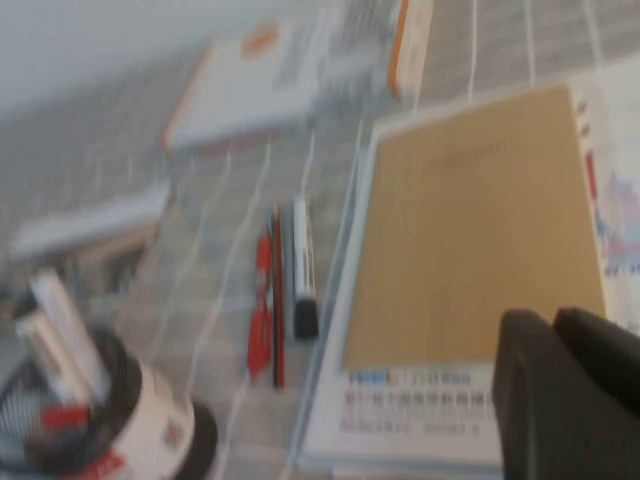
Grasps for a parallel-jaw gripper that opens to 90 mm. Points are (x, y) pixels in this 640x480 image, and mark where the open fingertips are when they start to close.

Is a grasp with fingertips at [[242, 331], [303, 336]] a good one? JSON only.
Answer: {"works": false, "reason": "finger_hits_object"}

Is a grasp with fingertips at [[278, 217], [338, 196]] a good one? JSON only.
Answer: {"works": false, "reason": "off_balance"}

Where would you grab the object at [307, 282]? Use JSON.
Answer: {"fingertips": [[285, 272], [329, 258]]}

